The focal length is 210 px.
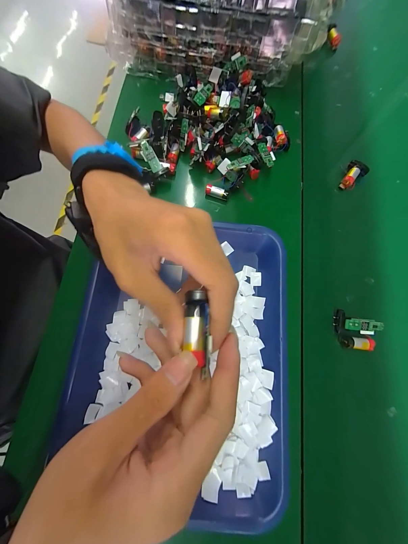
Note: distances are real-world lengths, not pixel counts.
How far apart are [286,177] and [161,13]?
1.090ft

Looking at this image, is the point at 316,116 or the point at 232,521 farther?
the point at 316,116

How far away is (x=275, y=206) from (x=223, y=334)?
45.0 centimetres

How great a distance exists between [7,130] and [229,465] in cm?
42.8

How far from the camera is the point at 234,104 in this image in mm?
319

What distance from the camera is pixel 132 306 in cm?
29.2

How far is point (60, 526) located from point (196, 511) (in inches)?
7.56

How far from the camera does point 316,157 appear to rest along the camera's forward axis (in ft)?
2.388

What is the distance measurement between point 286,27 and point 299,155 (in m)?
0.179

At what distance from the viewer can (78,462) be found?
106 mm

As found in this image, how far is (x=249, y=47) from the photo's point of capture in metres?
0.354

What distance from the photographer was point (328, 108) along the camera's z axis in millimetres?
592

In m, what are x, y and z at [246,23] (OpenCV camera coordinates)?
(0.065, -0.377, 0.323)

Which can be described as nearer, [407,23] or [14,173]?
[14,173]

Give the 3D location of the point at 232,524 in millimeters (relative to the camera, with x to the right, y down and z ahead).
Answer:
(28, 253, 214)

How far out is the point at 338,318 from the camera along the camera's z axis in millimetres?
294

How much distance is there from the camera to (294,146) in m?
0.397

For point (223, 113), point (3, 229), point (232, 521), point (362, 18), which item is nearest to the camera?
point (232, 521)

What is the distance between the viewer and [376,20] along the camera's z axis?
556mm

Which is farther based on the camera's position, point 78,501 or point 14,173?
point 14,173

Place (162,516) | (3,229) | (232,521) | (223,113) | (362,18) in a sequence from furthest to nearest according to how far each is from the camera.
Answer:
(362,18)
(223,113)
(3,229)
(232,521)
(162,516)

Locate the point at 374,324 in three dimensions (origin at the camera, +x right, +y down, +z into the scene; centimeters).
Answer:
(22.4, 6.8, 27.9)

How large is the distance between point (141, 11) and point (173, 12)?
52 millimetres
